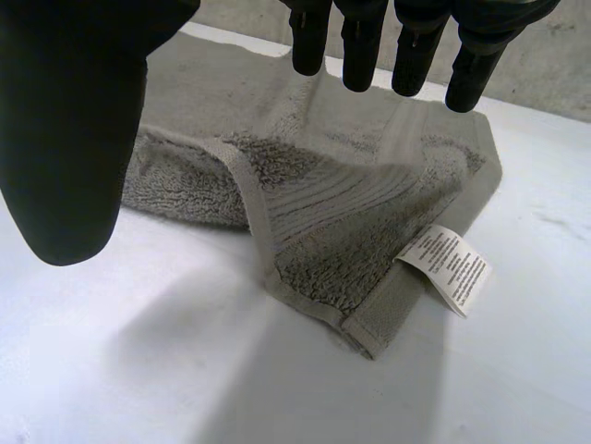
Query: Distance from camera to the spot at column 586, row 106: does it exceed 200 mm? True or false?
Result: true
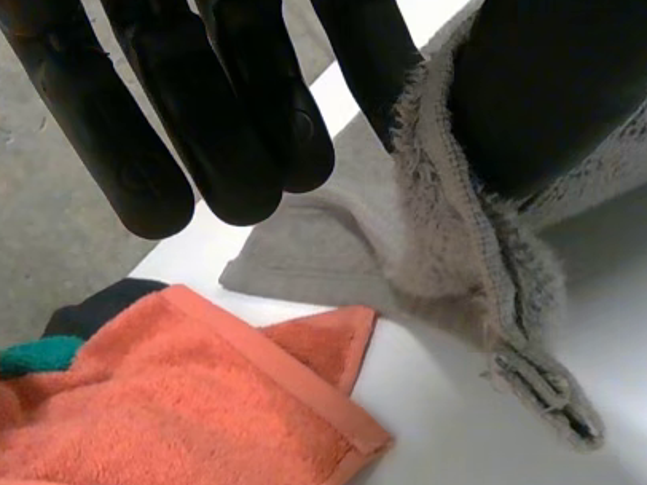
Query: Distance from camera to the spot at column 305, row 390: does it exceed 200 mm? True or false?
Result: true
